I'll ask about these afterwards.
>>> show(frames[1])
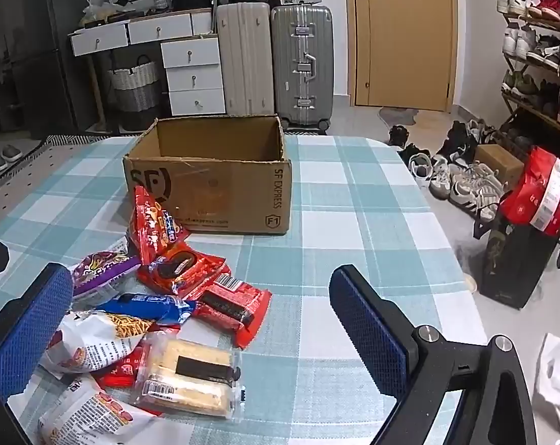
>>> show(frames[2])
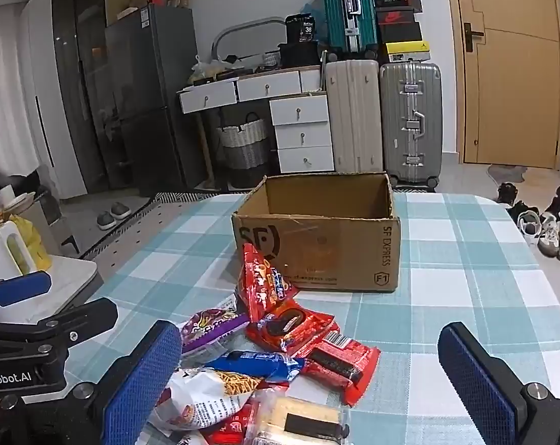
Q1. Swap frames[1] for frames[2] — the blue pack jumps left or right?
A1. Right

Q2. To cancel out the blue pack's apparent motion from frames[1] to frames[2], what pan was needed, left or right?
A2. Right

